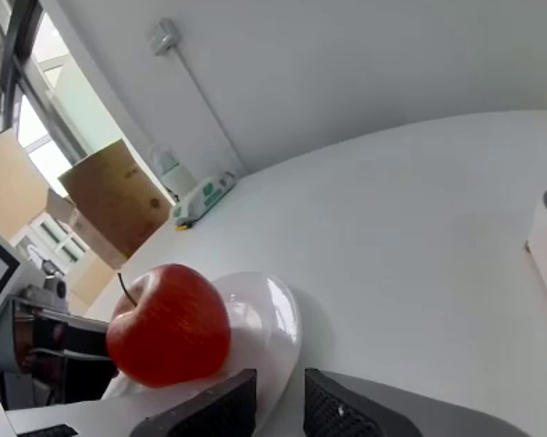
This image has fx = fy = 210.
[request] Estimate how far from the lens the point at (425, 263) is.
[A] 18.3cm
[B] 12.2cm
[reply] [B]
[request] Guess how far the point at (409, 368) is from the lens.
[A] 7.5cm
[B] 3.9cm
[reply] [A]
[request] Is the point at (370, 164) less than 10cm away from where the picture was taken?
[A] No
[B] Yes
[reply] [A]
